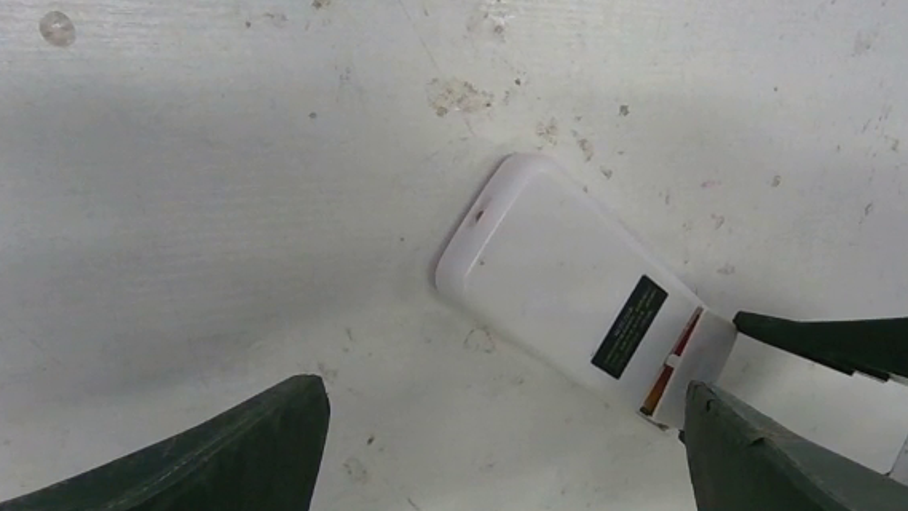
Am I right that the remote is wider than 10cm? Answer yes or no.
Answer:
No
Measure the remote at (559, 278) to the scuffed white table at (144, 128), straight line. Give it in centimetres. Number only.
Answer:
12.8
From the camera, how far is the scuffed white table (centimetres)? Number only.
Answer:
16.6
